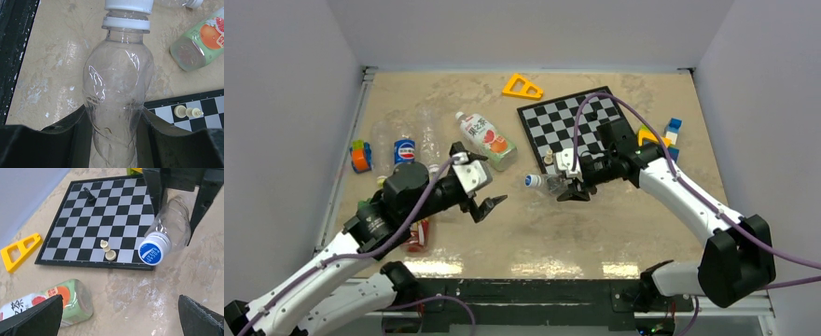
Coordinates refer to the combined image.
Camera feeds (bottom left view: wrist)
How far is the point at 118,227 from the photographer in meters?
0.514

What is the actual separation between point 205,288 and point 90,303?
0.800 feet

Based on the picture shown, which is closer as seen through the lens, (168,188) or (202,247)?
(168,188)

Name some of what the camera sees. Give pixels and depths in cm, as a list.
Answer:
- blue-and-white cap [152, 252]: 20.8 cm
- chessboard [92, 215]: 56.9 cm

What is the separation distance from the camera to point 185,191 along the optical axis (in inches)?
11.89

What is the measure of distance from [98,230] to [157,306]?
253mm

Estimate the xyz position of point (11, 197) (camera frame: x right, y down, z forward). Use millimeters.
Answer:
(-310, -169, 660)

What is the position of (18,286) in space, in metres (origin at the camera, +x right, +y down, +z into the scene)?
(-0.247, 0.093, 0.542)

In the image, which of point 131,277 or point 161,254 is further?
point 131,277

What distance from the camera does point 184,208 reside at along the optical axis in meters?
0.259

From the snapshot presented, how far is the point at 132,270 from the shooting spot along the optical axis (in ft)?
1.498

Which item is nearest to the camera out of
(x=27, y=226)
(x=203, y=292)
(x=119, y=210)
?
(x=203, y=292)

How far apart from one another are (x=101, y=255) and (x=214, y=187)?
31.7 centimetres

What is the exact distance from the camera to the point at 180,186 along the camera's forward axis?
0.274m

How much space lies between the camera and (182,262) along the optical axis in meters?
0.429

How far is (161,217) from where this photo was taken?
24.1cm

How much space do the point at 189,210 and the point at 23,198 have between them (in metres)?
0.585

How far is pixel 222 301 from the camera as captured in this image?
357 millimetres
